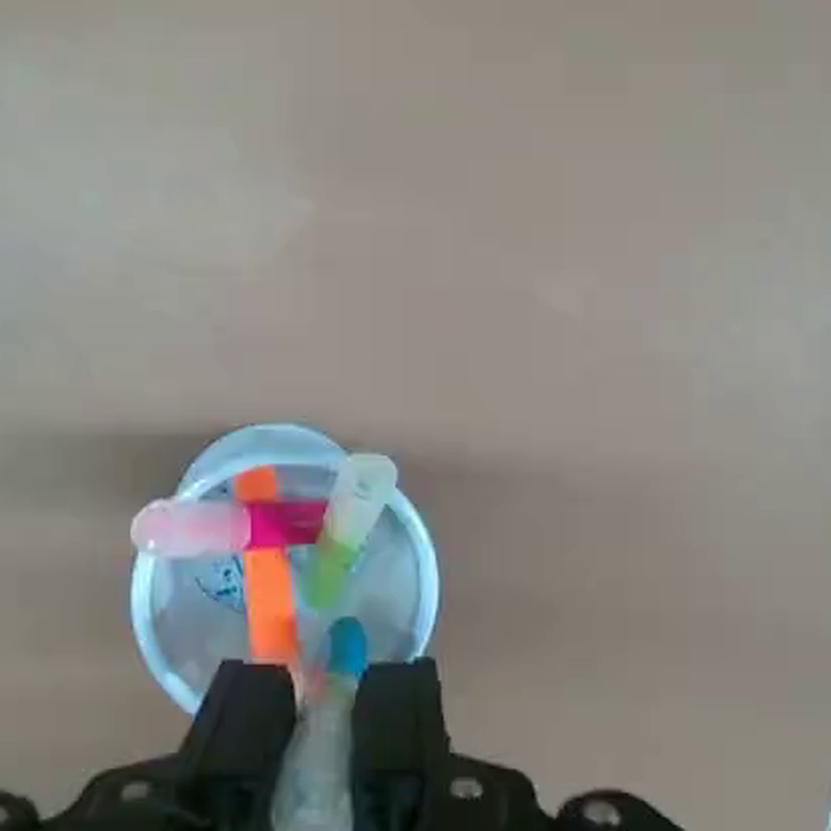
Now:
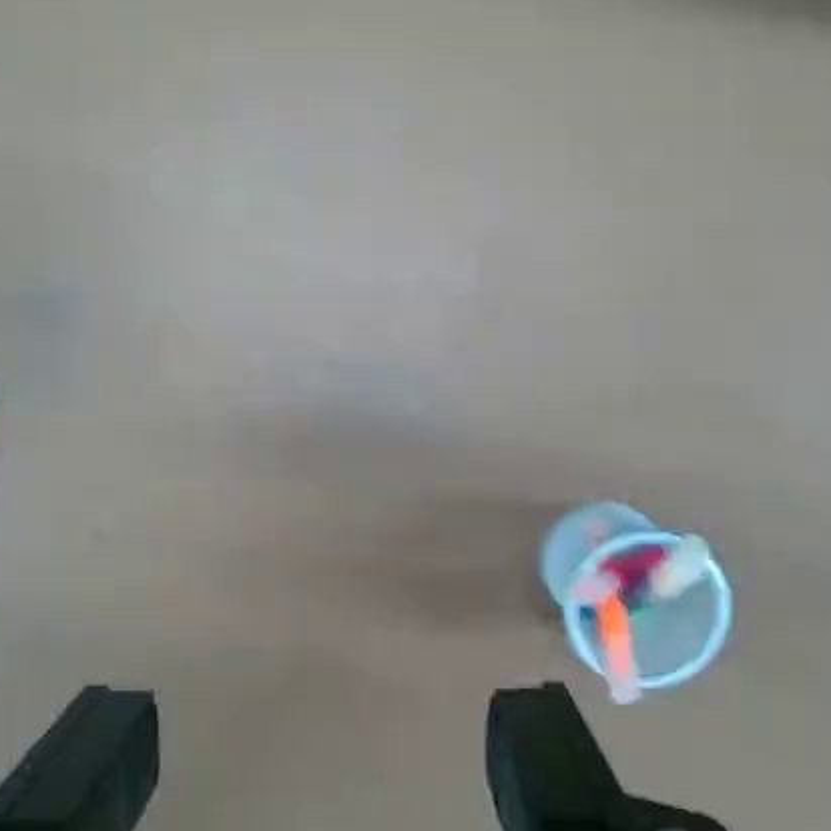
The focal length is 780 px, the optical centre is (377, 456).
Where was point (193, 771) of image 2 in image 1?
out of view
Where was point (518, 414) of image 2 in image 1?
[104, 277]
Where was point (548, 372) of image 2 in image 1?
[149, 202]
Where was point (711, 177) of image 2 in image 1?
out of view
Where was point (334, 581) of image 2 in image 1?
out of view
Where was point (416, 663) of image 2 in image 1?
out of view
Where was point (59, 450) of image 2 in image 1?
out of view
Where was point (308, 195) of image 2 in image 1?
out of view
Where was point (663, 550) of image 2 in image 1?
[317, 482]
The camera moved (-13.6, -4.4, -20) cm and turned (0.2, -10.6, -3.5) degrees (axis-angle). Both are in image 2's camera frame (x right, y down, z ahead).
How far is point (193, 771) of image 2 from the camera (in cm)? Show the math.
Same point in image 1: out of view, so can't triangulate
Depth ≈ 55.0 cm
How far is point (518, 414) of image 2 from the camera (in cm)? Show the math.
Same point in image 1: (104, 277)
Lens distortion: small
Corrected for the turn = (104, 277) rotated by (-0.2, 10.6, 3.5) degrees = (268, 276)
Disparity in x = 268 − 518 = -250 px
Pixels from centre = 268 − 377 = -109 px
Depth = (focal length × move right − pixels from centre × move ahead) / disparity = (780 × (-13.6) − (-109) × (-20)) / (-250) = (-10608 − 2180) / (-250) = -12788 / (-250) = 51.2 cm
